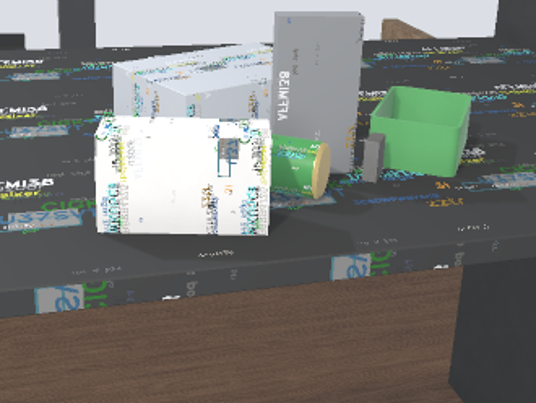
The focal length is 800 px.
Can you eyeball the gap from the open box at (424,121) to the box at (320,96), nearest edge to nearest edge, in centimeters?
3 centimetres
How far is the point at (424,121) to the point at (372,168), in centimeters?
21 centimetres
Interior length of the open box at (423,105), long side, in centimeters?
15 centimetres
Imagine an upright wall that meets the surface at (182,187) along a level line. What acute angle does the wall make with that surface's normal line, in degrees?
90 degrees
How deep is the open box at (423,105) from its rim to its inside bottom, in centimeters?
6 centimetres
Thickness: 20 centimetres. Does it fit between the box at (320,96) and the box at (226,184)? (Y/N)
N
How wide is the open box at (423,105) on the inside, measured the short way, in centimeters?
10 centimetres
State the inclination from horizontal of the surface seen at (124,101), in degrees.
90 degrees
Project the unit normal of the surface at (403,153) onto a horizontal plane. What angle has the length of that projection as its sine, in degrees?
90 degrees
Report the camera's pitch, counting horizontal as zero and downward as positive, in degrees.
24 degrees
